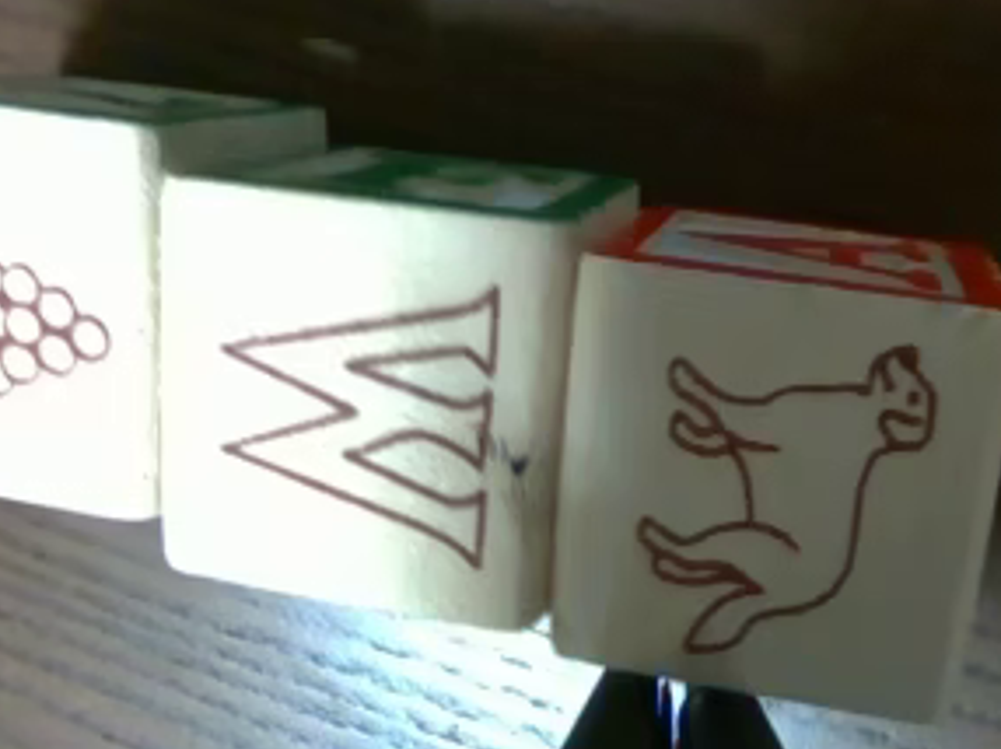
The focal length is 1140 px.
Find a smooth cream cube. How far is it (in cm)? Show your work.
Position in the image: (369, 267)
Opposite edges: (166, 338), (560, 403)
Size in the image = sqrt((560 - 166)^2 + (403 - 338)^2) = 399 px
Real size ≈ 2.9 cm
Depth = focal length * real size / size in the image = 1140 * 2.9 / 399 = 8.3 cm
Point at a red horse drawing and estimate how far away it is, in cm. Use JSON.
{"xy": [806, 439], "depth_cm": 7.5}
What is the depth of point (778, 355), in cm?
7.4
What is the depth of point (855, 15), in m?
0.098
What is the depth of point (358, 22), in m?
0.105
